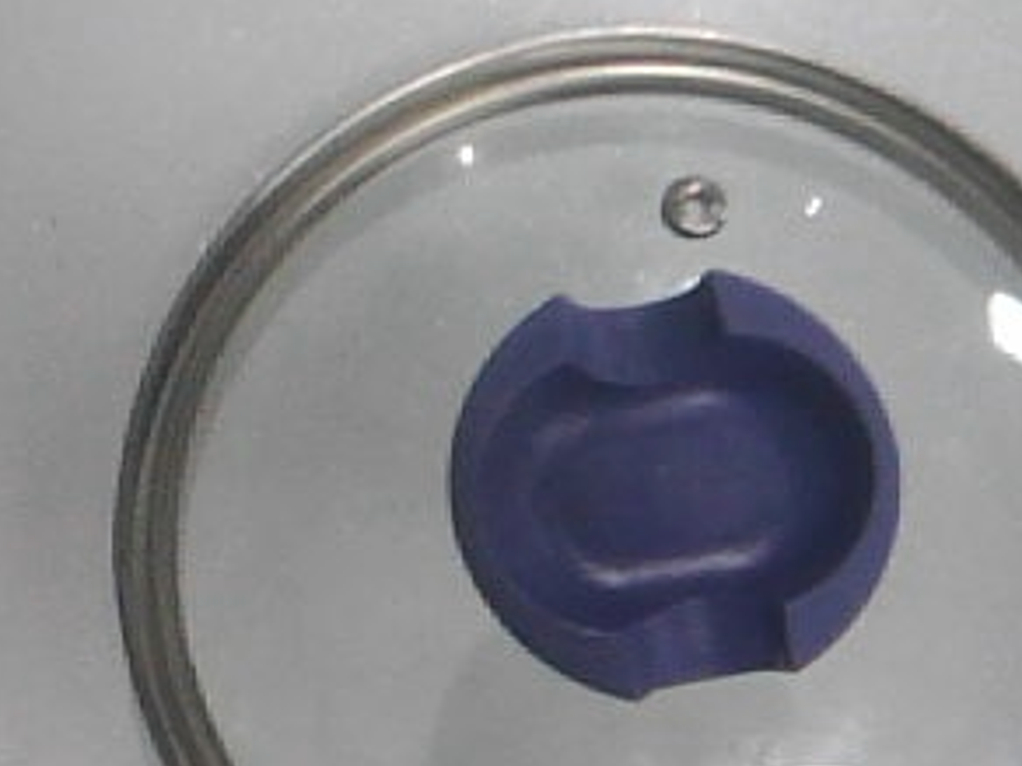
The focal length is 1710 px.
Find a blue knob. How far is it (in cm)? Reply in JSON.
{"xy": [670, 470], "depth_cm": 23.4}
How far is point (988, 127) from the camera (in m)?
0.295
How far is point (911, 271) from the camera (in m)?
0.291
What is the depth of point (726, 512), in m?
0.234
